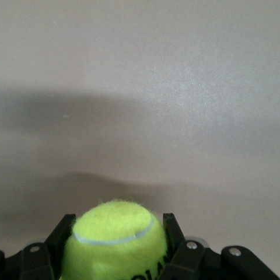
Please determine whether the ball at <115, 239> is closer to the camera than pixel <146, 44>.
yes
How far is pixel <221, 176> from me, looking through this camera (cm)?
The camera is 20.8 centimeters from pixel <221, 176>.
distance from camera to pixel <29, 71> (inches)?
Approximately 7.1 inches.
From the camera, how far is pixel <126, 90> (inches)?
Estimated at 7.4 inches.
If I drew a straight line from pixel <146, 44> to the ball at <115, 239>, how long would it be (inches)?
Best guess: 5.8 inches.
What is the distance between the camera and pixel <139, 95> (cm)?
It's about 19.1 centimeters away.
